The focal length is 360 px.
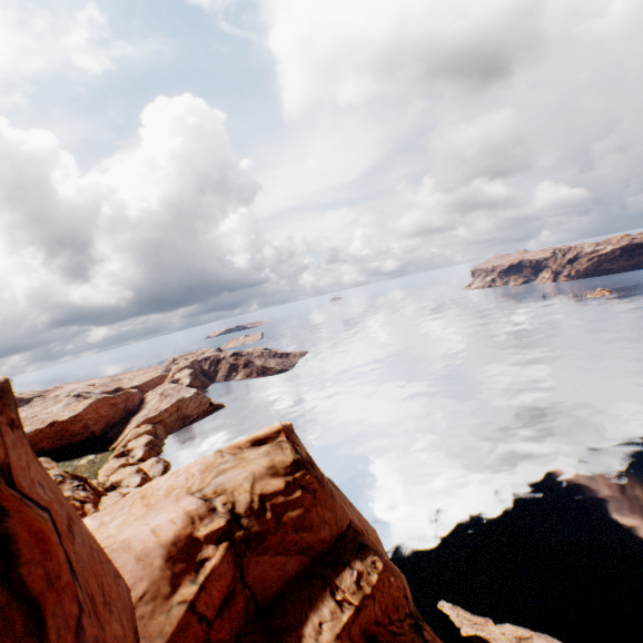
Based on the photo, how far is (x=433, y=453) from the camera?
51.3 m

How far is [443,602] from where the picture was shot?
28.9 m

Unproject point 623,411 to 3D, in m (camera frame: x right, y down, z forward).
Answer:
(42.58, 12.89, 51.53)

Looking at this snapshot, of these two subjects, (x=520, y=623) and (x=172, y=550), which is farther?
(x=520, y=623)

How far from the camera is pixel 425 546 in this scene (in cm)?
3519

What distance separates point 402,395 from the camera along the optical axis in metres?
75.3

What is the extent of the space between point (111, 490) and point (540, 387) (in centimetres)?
7515

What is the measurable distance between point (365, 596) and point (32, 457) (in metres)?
14.6

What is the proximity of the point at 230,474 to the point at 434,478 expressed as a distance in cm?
3526

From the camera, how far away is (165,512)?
617 inches

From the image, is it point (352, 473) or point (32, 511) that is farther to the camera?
point (352, 473)

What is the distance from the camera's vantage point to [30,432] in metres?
72.1

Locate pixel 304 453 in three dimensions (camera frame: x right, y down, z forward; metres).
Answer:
(-1.09, 8.15, 21.51)

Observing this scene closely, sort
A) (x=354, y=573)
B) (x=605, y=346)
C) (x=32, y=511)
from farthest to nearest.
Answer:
(x=605, y=346) > (x=354, y=573) > (x=32, y=511)

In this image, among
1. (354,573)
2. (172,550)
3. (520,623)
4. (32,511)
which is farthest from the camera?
(520,623)

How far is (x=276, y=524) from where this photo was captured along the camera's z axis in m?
15.9

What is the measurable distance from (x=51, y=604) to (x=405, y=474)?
163ft

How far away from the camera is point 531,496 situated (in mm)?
38893

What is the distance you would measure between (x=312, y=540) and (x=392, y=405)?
186 ft

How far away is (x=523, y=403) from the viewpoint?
60212 mm

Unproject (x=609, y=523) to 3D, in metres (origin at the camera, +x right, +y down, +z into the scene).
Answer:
(26.67, 18.92, 33.54)

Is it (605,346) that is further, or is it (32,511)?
(605,346)

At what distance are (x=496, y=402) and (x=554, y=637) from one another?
4103 centimetres
